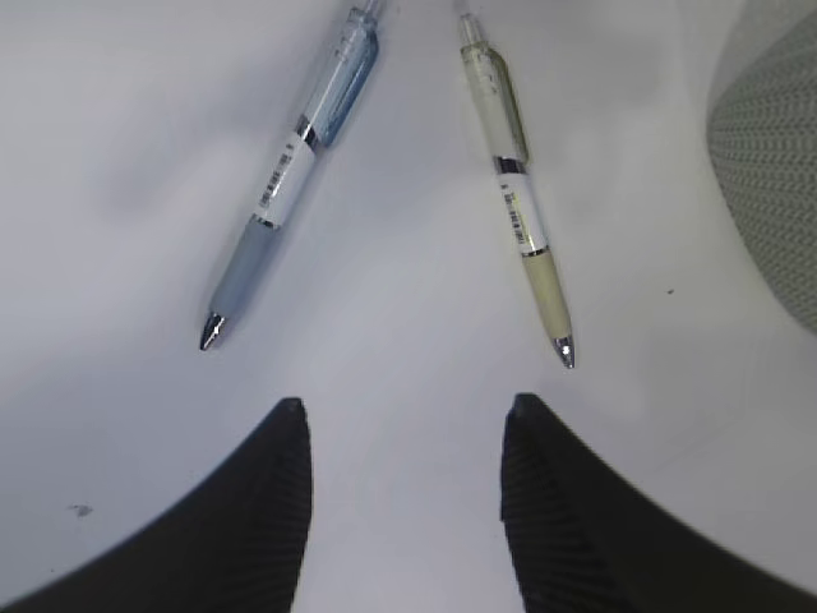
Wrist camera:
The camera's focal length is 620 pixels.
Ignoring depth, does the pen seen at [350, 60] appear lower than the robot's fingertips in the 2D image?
No.
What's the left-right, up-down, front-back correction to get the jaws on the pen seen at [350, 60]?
1.7 centimetres left, 5.2 centimetres up and 14.3 centimetres forward to reach the pen seen at [350, 60].
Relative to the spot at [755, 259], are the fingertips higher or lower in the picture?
The fingertips are lower in the picture.
